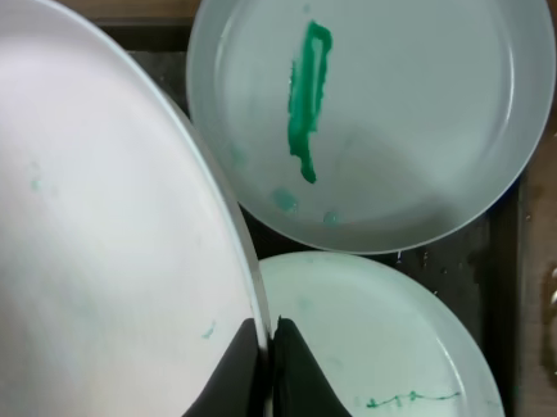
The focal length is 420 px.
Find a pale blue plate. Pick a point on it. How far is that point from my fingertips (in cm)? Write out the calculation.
Where the fingertips would meet: pixel (267, 337), depth ≈ 9.5 cm
Pale blue plate: pixel (375, 98), depth ≈ 23.5 cm
Forward = object depth − fingertip depth = 23.5 − 9.5 = 14.0 cm
Right of the fingertips ≈ 6.1 cm
Down from the fingertips ≈ -8.3 cm
Total distance = √(forward² + right² + down²) = √(14.0² + 6.1² + (-8.3)²) = 17.4 cm
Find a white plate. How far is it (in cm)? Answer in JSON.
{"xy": [55, 213], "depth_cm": 12.5}
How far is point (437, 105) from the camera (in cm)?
23.2
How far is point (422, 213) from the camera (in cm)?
23.0
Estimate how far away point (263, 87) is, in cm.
23.8
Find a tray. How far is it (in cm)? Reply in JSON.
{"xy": [501, 282], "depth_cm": 23.4}
